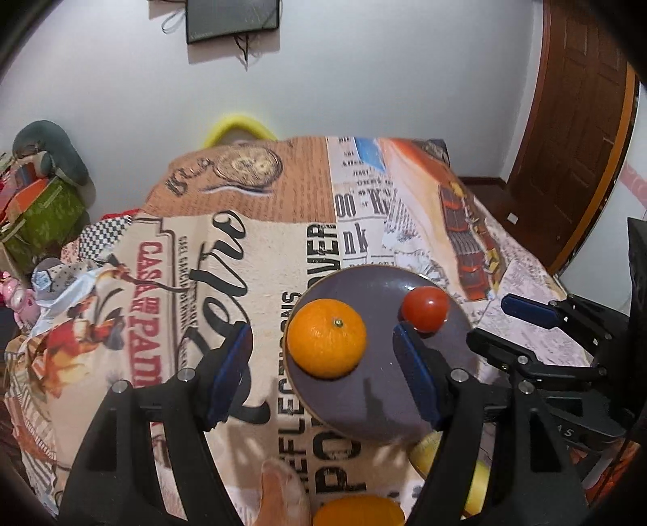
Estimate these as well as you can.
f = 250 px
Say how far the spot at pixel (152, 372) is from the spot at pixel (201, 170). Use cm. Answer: roughly 33.6 cm
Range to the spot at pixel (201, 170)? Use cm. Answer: The depth is 38.0 cm.
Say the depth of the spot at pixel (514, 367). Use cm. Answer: Roughly 10.2 cm.
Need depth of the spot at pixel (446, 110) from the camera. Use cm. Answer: Maybe 120.8 cm.
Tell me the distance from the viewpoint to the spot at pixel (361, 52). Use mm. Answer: Its depth is about 881 mm.
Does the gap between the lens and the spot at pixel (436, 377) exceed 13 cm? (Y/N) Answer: N
